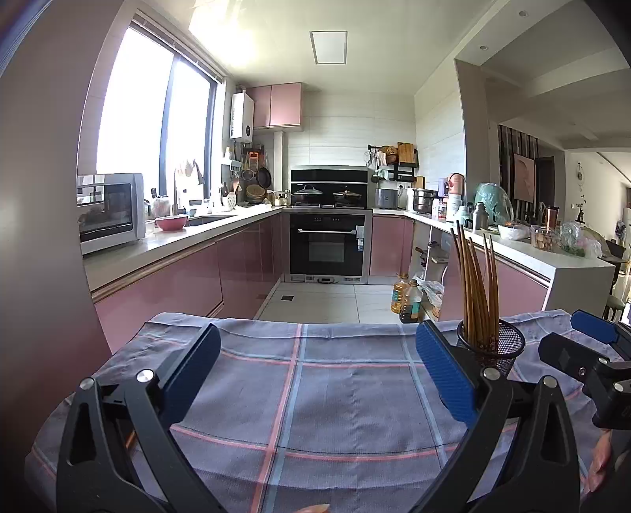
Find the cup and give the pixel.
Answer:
(493,347)

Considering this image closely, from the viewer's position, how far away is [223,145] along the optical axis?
82.49 inches

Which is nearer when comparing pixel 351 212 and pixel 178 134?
pixel 178 134

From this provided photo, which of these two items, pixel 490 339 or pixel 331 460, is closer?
pixel 331 460

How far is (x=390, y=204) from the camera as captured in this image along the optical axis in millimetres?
2427

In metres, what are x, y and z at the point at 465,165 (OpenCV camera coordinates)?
(1.143, -0.688, 1.526)

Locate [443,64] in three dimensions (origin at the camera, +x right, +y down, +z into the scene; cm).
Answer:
(116.5, -176.2, 149.9)

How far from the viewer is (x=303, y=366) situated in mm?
310

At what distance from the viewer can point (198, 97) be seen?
1723 mm

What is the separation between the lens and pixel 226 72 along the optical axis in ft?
6.067

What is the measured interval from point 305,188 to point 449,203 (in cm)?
159.9

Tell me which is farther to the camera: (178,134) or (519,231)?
(178,134)

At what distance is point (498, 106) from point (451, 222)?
2449mm

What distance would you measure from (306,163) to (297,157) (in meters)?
0.135

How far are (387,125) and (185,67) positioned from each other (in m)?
2.341

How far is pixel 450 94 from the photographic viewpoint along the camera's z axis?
1543 mm

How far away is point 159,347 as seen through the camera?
30.2cm

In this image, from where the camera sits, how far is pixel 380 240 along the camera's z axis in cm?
239.0
